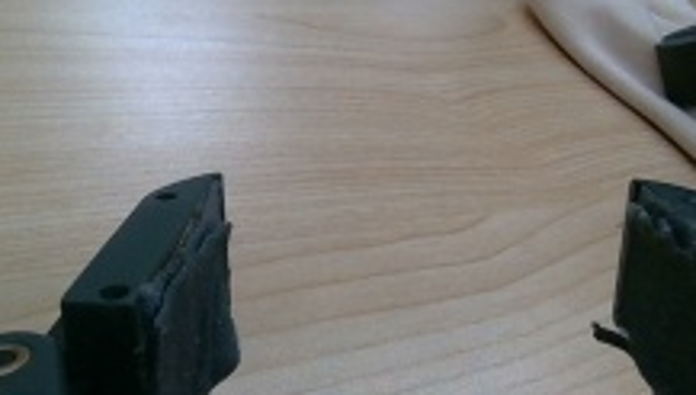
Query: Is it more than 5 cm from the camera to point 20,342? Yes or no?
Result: Yes.
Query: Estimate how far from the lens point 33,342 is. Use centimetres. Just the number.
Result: 6.9
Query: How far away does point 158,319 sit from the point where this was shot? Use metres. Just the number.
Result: 0.071
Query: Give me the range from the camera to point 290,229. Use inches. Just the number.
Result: 6.4
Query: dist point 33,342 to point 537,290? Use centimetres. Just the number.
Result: 12.6
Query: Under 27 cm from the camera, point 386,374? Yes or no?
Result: Yes.
